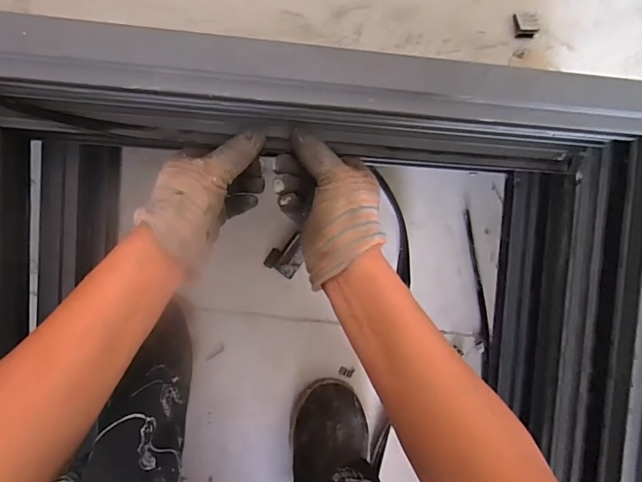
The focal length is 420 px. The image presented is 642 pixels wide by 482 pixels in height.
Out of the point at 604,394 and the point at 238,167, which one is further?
the point at 604,394

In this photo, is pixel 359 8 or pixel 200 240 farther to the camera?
pixel 359 8

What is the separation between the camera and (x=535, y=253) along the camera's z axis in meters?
0.489

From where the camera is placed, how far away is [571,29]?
60.9 cm

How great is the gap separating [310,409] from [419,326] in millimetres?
251

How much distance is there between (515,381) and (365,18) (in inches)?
18.46

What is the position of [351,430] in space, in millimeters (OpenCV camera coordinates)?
(36, 234, 523)

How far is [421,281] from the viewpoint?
0.590 metres

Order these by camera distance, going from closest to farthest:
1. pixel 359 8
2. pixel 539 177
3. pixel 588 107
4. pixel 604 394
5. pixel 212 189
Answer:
pixel 212 189
pixel 588 107
pixel 604 394
pixel 539 177
pixel 359 8

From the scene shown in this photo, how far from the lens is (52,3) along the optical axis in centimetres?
44.4

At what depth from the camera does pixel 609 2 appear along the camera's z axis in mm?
623

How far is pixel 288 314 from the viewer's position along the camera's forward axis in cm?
52.7

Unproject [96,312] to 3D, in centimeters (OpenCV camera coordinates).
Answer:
(-14.7, 4.7, 26.1)

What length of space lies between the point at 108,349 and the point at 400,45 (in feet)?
1.615

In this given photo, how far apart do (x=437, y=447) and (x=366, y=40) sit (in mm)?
467

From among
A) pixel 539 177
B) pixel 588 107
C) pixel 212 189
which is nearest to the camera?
pixel 212 189

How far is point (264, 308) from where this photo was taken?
1.714ft

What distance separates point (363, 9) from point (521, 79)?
11.43 inches

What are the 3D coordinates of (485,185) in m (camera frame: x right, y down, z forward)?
(0.214, -0.073, 0.594)

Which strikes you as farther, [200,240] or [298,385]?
[298,385]

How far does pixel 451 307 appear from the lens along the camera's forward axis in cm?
58.9

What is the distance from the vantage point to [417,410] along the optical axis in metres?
0.304

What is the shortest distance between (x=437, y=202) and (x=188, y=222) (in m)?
0.368
